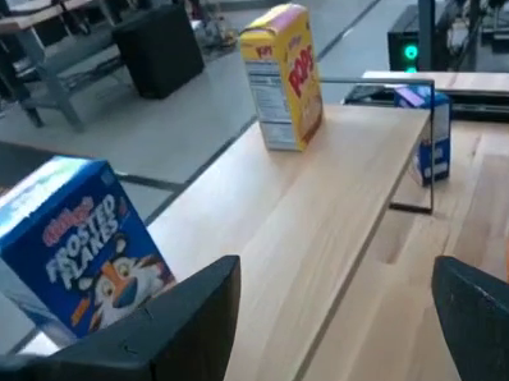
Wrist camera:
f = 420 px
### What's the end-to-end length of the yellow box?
around 13.4 centimetres

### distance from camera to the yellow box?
around 37.2 centimetres

